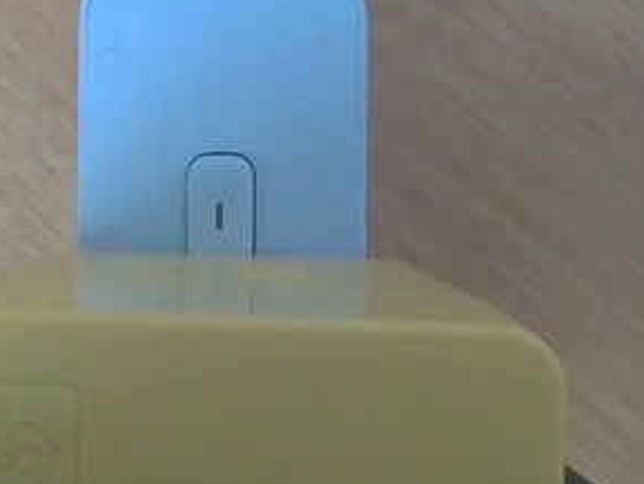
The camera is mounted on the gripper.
Query: So is the surface at (533, 264) further from the camera than 0.22 m, would you say? (Y/N)
Result: N.
Query: Where along the depth axis is the surface at (145, 18), counting from the camera? Answer in m. No need to be exact. Leave out the unit.
Result: 0.13
Query: What's the camera-distance offset of the surface at (598, 235) beyond the surface at (362, 429)? Answer in m. No need to be exact. Leave out the unit.
Result: 0.09
Query: Camera distance of the surface at (308, 242)? Answer in m. No need to be exact. Leave out the unit.
Result: 0.13
Query: The surface at (495, 63): more than 0.074 m from the lens or not? (Y/N)
Result: Y.
Query: Give an estimate of the distance between the surface at (194, 268) and the surface at (598, 235). Answer in m. No need to be exact. Leave out the unit.
Result: 0.09
Query: Say the depth of the surface at (194, 268). Answer in m. No need to be exact. Leave out the unit.
Result: 0.10
Query: Using depth, how far is the surface at (308, 242) from the surface at (495, 63)? Answer in m. No need to be exact. Leave out the unit.
Result: 0.05
